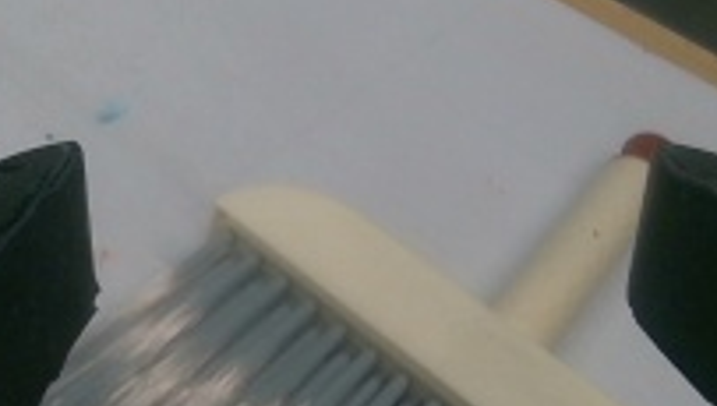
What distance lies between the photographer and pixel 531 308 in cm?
23.7

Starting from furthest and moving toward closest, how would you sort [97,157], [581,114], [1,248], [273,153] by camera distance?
[581,114] > [273,153] > [97,157] > [1,248]

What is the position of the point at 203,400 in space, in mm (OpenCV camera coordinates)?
(-36, 45, 176)

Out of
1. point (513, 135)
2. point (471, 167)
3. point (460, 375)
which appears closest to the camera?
point (460, 375)

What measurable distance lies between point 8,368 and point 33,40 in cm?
21.4

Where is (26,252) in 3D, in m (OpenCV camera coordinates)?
(-0.034, 0.005, 0.077)

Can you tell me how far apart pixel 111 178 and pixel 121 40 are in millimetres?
73

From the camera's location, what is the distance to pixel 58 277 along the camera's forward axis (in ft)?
0.281

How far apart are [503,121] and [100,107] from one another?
0.163 m

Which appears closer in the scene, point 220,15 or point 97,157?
point 97,157

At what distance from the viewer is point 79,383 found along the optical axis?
6.67 inches

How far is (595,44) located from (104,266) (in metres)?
0.296

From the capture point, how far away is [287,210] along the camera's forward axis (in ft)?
0.689

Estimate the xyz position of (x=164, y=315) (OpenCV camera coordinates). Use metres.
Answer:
(-0.048, 0.028, 0.187)

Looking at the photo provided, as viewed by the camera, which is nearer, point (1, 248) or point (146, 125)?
point (1, 248)

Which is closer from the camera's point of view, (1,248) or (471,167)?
(1,248)

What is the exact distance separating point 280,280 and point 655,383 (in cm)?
12.3

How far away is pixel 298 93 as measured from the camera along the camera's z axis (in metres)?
0.287

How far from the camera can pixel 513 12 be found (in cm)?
40.2

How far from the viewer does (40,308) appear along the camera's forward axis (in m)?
0.081

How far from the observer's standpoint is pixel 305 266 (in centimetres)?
19.8

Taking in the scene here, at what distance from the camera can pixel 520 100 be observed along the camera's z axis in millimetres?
339

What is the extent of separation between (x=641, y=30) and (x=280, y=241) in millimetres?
363
